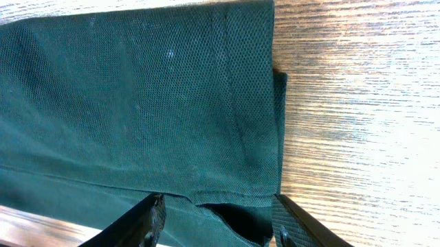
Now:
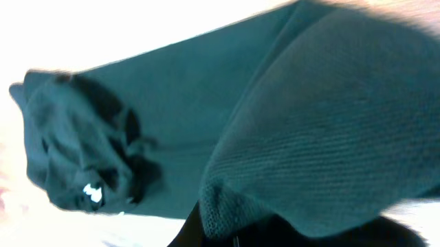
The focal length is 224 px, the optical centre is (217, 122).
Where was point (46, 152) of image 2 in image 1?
out of view
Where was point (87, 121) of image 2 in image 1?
out of view
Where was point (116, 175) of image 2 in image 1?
out of view
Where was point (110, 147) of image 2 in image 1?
out of view
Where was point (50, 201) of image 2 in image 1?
out of view
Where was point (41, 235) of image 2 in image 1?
out of view
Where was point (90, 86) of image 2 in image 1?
out of view
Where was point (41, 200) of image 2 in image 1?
out of view
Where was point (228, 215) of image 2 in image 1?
on the gripper
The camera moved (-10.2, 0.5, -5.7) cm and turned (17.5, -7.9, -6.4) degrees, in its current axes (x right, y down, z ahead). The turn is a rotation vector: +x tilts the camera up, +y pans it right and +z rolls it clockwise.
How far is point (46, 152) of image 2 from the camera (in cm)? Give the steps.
Match in image 1: out of view, so can't triangulate
Estimated depth ~ 34.8 cm
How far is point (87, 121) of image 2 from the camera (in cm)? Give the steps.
Match in image 1: out of view, so can't triangulate
Estimated depth ~ 25.3 cm
